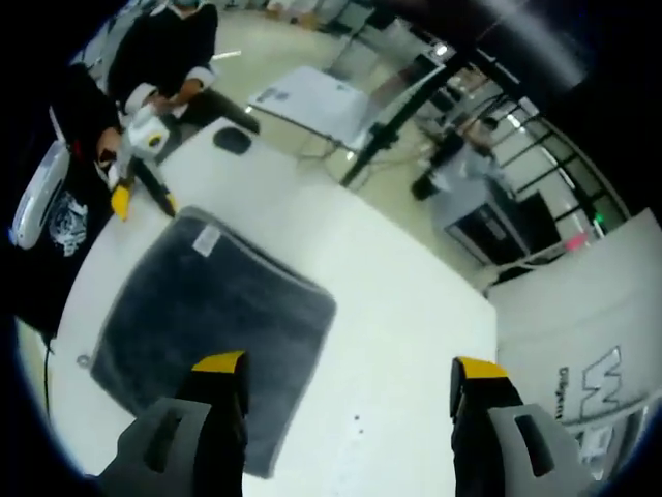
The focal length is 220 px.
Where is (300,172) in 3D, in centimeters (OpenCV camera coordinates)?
(-10.3, -20.2, 48.2)

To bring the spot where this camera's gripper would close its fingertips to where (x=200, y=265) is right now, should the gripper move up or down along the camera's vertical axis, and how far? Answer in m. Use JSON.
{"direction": "up", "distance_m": 0.044}

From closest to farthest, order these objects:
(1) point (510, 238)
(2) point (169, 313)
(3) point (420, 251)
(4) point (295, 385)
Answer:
1. (2) point (169, 313)
2. (4) point (295, 385)
3. (3) point (420, 251)
4. (1) point (510, 238)

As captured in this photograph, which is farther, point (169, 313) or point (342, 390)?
point (342, 390)

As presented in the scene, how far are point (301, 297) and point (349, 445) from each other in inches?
11.78

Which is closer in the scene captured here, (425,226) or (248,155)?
(248,155)

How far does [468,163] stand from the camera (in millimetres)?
1886

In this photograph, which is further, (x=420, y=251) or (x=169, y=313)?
(x=420, y=251)

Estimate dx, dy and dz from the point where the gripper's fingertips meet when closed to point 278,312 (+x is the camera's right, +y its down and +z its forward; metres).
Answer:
(-0.114, 0.029, 0.200)

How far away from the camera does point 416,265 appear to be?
0.57 meters

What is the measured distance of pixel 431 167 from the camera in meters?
2.47

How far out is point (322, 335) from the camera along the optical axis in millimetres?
349

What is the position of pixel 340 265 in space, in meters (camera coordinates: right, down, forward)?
(-0.007, 0.015, 0.444)

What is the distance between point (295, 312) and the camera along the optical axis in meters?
0.34

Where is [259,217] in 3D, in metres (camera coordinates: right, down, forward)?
(-0.161, -0.076, 0.388)

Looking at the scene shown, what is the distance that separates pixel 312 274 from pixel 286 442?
12.23 inches

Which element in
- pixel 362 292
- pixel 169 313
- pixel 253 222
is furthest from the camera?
pixel 362 292

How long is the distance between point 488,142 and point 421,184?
4.320ft

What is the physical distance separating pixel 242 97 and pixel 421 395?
251.3 centimetres

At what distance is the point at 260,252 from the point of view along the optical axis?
1.157ft

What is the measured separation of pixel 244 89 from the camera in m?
1.62

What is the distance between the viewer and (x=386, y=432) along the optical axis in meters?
0.34

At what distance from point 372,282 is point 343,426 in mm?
303

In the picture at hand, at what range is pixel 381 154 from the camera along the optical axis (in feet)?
7.20

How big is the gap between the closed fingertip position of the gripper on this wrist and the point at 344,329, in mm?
277

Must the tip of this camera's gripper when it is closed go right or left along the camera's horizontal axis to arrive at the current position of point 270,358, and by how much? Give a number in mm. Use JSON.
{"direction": "left", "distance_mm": 122}

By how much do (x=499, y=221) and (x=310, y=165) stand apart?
77.11 inches
